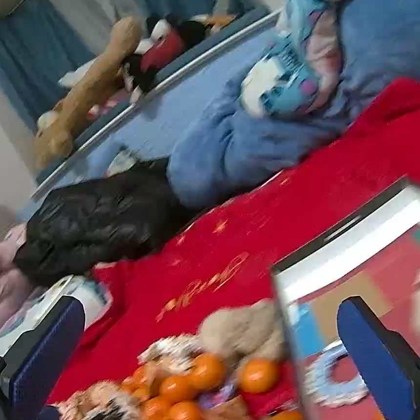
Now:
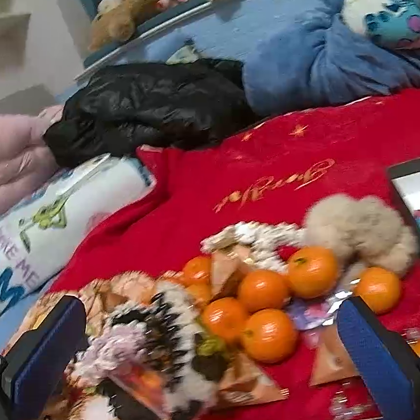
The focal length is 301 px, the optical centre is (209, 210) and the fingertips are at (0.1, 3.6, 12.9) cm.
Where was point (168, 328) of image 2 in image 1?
out of view
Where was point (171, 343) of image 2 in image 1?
out of view
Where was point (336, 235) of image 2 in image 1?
[219, 343]
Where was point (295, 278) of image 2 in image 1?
[192, 379]
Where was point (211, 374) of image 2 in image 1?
out of view
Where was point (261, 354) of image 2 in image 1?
out of view
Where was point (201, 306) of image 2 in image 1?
[143, 404]
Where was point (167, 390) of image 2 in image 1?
out of view
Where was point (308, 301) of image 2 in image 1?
[209, 392]
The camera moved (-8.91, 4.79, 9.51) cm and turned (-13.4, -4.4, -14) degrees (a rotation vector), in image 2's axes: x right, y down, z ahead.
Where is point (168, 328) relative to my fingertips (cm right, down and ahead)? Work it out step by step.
Match in image 1: out of view, so can't triangulate
Estimated depth ≈ 20.5 cm
Right of the camera ≈ -3.0 cm
Down from the camera ≈ 8.5 cm
Offset = (right, down, depth) − fingertips = (-3.0, 8.5, 20.5) − (0.1, 3.6, 12.9) = (-3.1, 4.9, 7.6) cm
Between the fingers? no
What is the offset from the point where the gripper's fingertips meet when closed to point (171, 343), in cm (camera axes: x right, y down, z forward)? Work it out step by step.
Match in image 1: out of view, so can't triangulate
Estimated depth ≈ 19.3 cm
Right of the camera ≈ -2.7 cm
Down from the camera ≈ 9.1 cm
Offset = (right, down, depth) − fingertips = (-2.7, 9.1, 19.3) − (0.1, 3.6, 12.9) = (-2.8, 5.5, 6.4) cm
Between the fingers? no
